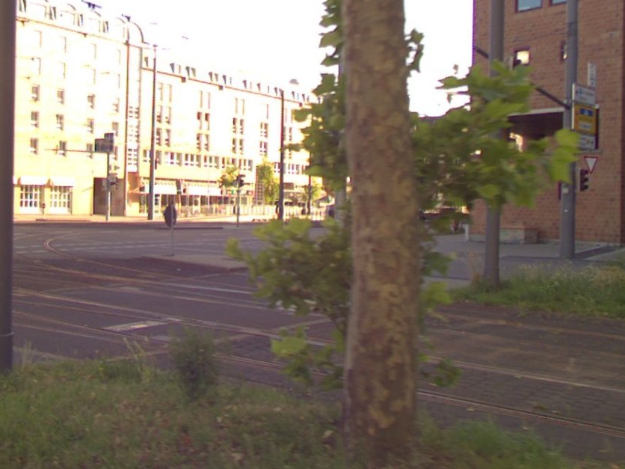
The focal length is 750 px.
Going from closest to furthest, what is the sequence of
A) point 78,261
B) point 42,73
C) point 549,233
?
1. point 78,261
2. point 549,233
3. point 42,73

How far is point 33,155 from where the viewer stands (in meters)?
73.7

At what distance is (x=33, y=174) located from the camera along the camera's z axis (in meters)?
73.9

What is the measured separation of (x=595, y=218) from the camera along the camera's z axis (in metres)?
37.1

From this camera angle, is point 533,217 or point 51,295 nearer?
point 51,295

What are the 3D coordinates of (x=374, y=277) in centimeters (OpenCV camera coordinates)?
(121, 84, 1561)

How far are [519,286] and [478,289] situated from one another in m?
0.77

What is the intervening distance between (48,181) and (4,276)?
65.5m

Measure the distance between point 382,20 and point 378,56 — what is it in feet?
0.69

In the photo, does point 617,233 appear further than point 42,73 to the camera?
No

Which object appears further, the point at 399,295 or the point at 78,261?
the point at 78,261

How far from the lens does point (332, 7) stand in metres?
3.96

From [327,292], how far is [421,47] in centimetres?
997

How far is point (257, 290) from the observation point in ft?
43.5

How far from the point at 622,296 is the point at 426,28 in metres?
10.4

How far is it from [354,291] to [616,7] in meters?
28.0

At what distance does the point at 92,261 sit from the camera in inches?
711

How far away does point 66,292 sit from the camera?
12.0 m

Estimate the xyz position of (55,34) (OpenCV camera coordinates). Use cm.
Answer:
(-2732, -2074, 7533)

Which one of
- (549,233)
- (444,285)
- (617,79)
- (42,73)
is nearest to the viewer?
(444,285)

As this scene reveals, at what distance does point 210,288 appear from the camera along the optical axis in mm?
13406

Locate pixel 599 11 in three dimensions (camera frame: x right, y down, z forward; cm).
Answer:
(1315, -1014, 3662)

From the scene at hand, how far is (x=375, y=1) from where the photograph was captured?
3302 mm
